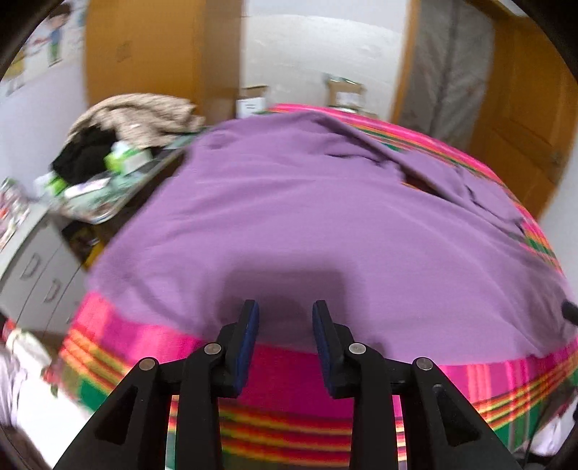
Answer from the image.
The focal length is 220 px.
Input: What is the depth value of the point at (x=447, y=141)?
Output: roughly 133.8 centimeters
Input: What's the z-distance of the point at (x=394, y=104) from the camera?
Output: roughly 105.5 centimeters
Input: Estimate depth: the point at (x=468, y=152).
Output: roughly 128.5 centimeters
